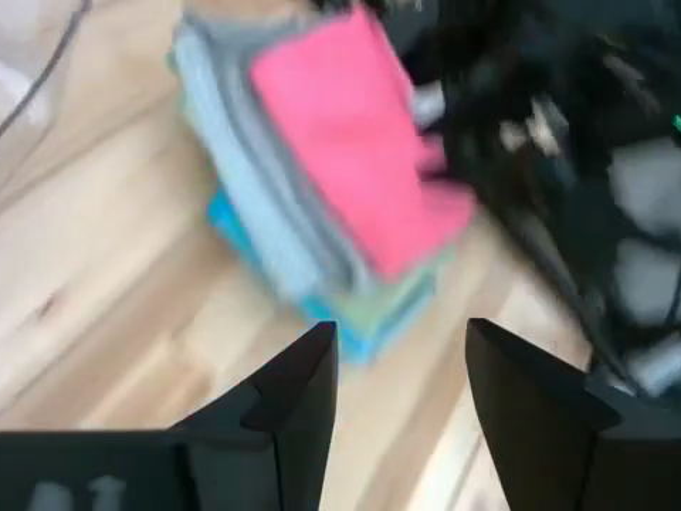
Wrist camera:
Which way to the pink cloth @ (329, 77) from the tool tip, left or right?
Left for the pink cloth @ (329, 77).
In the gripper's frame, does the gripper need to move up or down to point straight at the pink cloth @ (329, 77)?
The gripper should go up.
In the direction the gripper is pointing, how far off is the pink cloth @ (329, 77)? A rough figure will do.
20 centimeters more.
